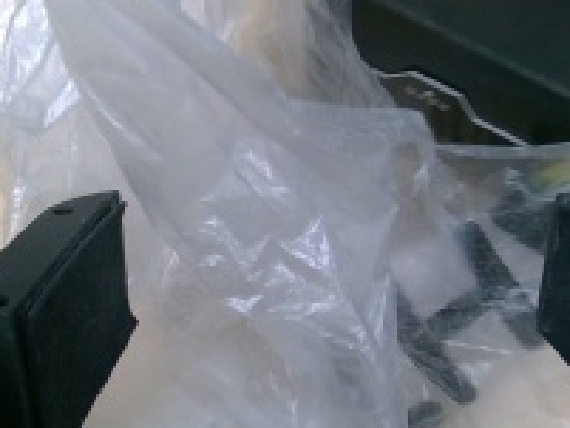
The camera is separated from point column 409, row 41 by 105 mm.
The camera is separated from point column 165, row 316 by 122 mm.
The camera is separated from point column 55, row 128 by 132 mm.
